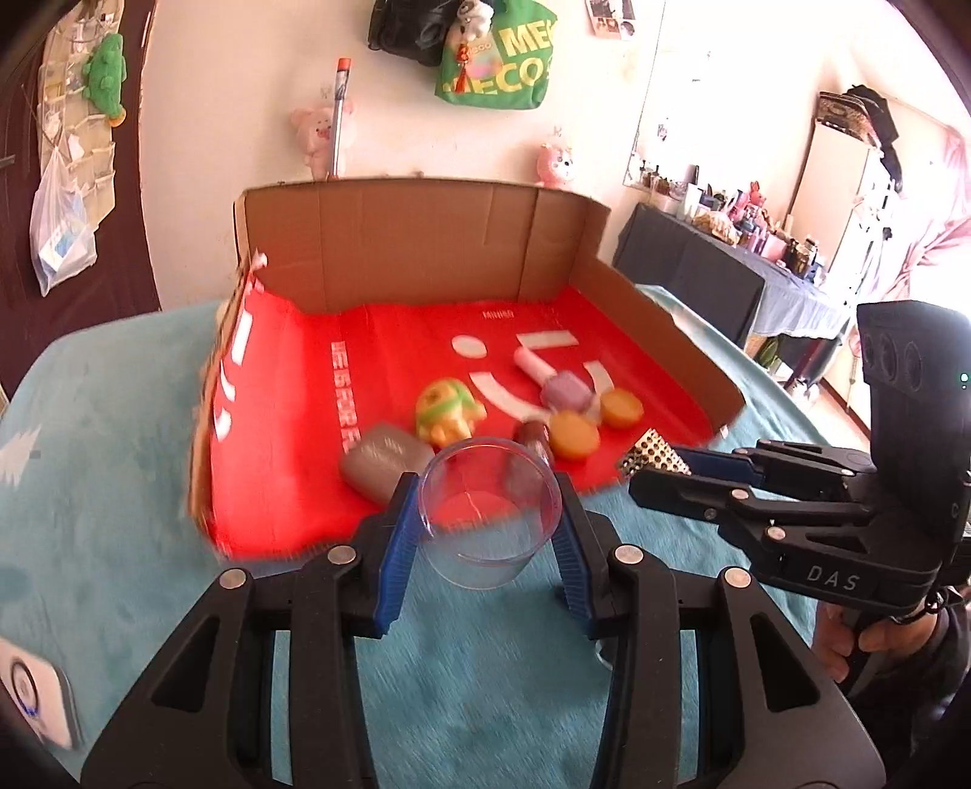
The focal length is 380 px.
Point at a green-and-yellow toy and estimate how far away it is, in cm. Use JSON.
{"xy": [446, 410], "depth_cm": 22.7}
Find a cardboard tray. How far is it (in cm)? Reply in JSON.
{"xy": [426, 244], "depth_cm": 34.3}
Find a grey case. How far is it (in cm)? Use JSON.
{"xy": [383, 463], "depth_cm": 20.9}
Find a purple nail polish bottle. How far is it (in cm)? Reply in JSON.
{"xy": [565, 389], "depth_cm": 28.8}
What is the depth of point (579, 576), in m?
0.075
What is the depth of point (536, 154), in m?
1.089
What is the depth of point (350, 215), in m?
0.295
